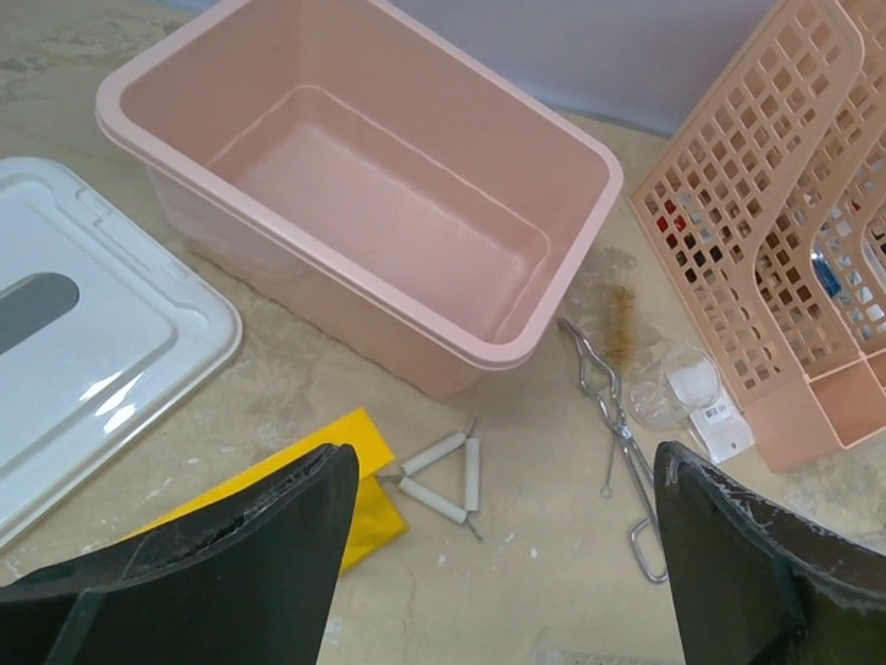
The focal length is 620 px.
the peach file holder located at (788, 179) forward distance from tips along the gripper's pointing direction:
35.1 cm.
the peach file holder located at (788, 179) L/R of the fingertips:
Right.
